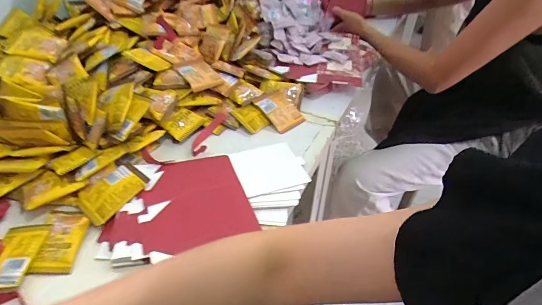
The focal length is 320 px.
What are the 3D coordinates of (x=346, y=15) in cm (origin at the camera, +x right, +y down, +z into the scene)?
(20.6, -37.3, 87.6)

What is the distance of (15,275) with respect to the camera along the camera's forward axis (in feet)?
1.273

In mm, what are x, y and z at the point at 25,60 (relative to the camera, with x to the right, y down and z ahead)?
(-457, -172, 597)

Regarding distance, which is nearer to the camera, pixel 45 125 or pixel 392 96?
pixel 45 125

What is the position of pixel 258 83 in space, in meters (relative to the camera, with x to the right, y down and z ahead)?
(-0.028, -0.151, 0.699)

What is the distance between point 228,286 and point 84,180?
0.329m

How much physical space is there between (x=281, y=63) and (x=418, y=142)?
43.3 centimetres

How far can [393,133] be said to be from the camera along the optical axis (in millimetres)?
950

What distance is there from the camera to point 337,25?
870 mm

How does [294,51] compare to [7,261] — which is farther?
[294,51]

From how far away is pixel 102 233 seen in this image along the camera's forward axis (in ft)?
1.445

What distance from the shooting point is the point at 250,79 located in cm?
70.3

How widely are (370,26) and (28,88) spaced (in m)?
0.903

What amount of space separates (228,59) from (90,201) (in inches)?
17.12

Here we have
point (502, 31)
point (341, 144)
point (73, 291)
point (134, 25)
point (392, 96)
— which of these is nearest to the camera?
point (73, 291)

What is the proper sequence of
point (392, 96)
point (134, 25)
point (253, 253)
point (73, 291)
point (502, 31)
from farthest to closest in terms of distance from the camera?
point (392, 96), point (134, 25), point (502, 31), point (73, 291), point (253, 253)

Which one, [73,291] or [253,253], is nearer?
[253,253]

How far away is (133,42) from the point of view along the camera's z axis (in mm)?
703

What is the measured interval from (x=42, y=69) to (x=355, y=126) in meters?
1.599

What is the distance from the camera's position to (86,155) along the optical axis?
0.514 m

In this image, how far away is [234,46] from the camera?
771mm

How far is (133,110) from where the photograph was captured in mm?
545

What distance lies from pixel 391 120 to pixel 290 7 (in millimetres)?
744
